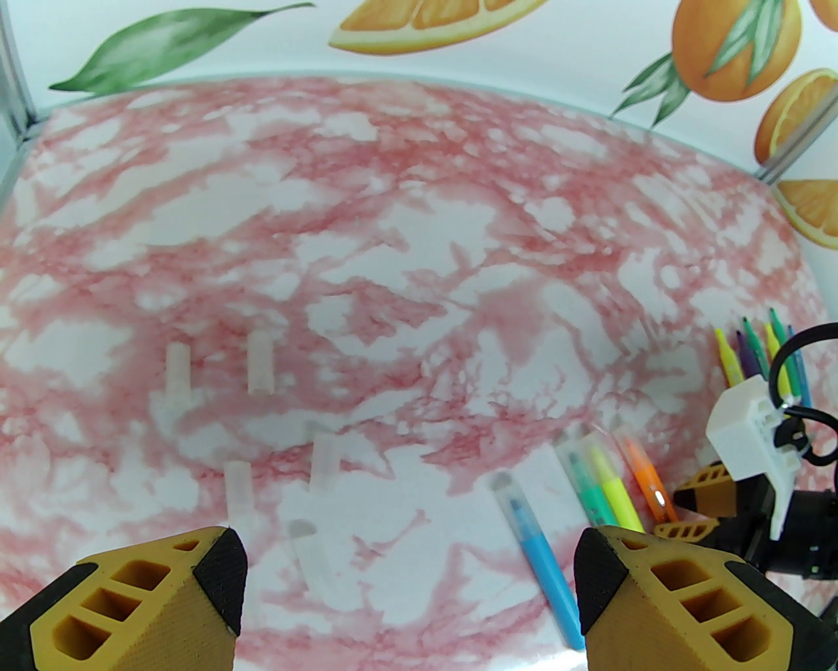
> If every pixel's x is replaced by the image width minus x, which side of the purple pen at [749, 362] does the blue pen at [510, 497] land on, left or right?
right
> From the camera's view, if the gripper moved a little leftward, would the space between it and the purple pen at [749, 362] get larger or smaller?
larger
